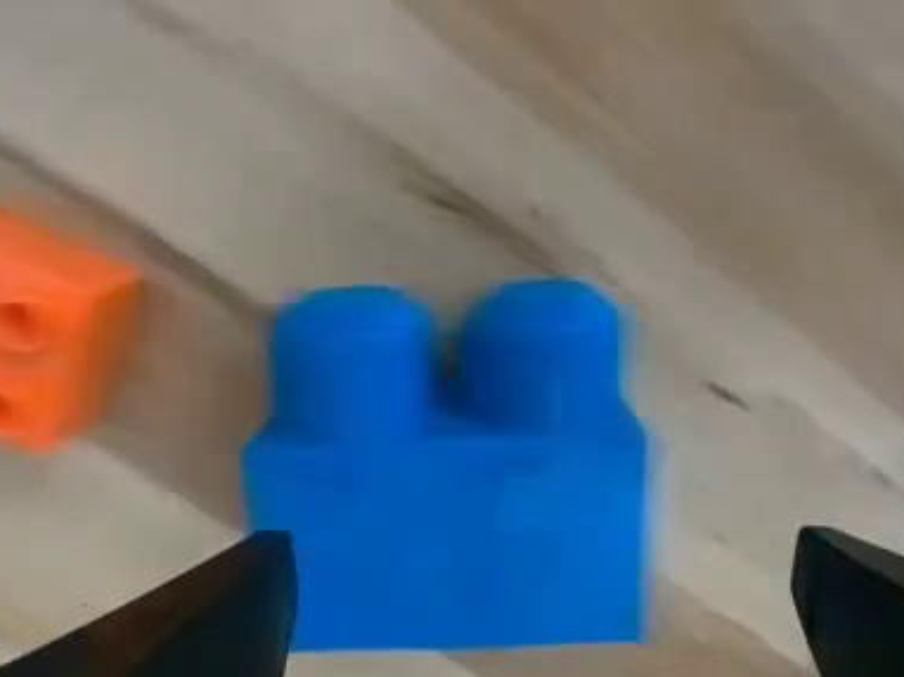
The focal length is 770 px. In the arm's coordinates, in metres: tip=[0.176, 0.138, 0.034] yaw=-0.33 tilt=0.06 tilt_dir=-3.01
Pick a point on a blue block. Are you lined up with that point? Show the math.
Blue block: at (448, 500)
Spot straight below the gripper: (549, 499)
Offset right in the picture ≈ -0.017 m
Offset up in the picture ≈ 0.000 m
Picture right, in the arm's axes = (cos(yaw), sin(yaw)) = (cos(-0.33), sin(-0.33)) = (0.946, -0.324)
Picture up, in the arm's axes = (-sin(yaw), cos(yaw)) = (0.324, 0.946)
Move = offset right * picture right + offset up * picture up = -0.017 * (0.946, -0.324) + 0.000 * (0.324, 0.946) = (-0.016, 0.006) m
Target = tip + move = (0.176, 0.138) + (-0.016, 0.006) = (0.160, 0.144) m
Length of the move = sqrt((-0.016)^2 + 0.006^2) = 0.017 m
Lined up (within 0.02 m)? 0.017 < 0.02, so yes
